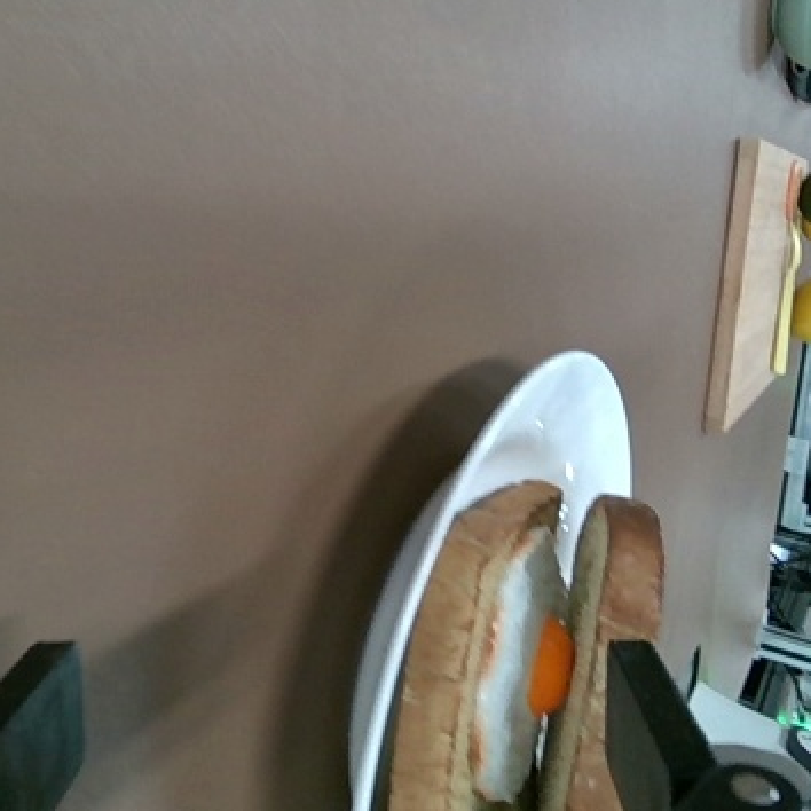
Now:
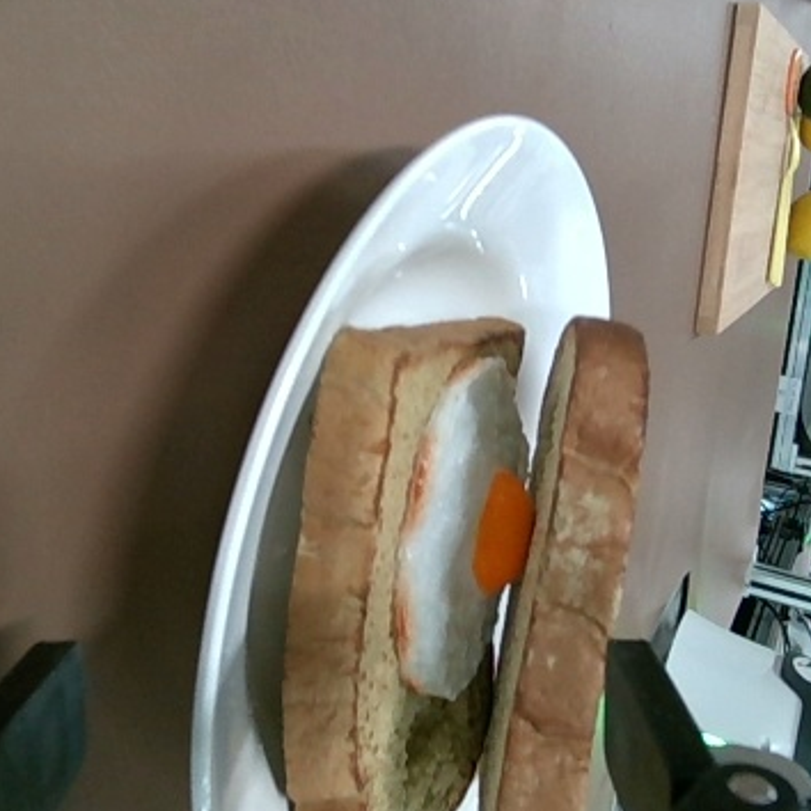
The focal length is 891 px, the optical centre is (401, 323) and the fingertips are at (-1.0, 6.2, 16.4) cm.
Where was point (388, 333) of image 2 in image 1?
[470, 534]
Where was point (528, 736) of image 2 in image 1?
out of view
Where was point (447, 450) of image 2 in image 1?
[510, 613]
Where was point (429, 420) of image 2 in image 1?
[498, 592]
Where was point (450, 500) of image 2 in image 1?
[512, 651]
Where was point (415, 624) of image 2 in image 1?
[486, 748]
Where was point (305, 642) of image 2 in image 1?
[408, 767]
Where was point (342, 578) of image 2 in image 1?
[437, 720]
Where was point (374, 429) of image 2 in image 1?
[463, 612]
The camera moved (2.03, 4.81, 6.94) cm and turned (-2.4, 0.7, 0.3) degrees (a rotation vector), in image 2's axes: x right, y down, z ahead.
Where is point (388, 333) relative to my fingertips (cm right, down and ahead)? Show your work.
Match in image 1: (470, 534)
Lens distortion: small
With the camera's turn undone = (470, 534) rotated by (2.4, -0.7, -0.3) degrees = (459, 494)
Parallax in y = 494 - 333 = 161 px
Pixels from centre = 494 - 323 = 171 px
Depth = (focal length * move down - pixels from centre * move ahead) / parallax = (891 * 4.81 - 171 * 6.94) / 161 = (4285.71 - 1186.74) / 161 = 3098.97 / 161 = 19.2 cm
Right of the camera = (x - centre x) * depth / focal length = (388 - 401) * 19.2 / 891 = -0.3 cm
Down from the camera = (y - centre y) * depth / focal length = (333 - 323) * 19.2 / 891 = 0.2 cm
From the fingertips = (right, down, depth) - fingertips = (-0.3, 0.2, 19.2) - (-1.0, 6.2, 16.4) = (0.7, -6.0, 2.8) cm
Is that point where the fingertips would close? no
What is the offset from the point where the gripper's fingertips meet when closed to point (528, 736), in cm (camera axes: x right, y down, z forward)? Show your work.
Match in image 1: out of view, so can't triangulate
Estimated depth ≈ 19.1 cm
Right of the camera = (x - centre x) * depth / focal length = (528 - 401) * 19.1 / 891 = 2.7 cm
Down from the camera = (y - centre y) * depth / focal length = (736 - 323) * 19.1 / 891 = 8.9 cm
From the fingertips = (right, down, depth) - fingertips = (2.7, 8.9, 19.1) - (-1.0, 6.2, 16.4) = (3.7, 2.7, 2.7) cm
Is that point where the fingertips would close? no
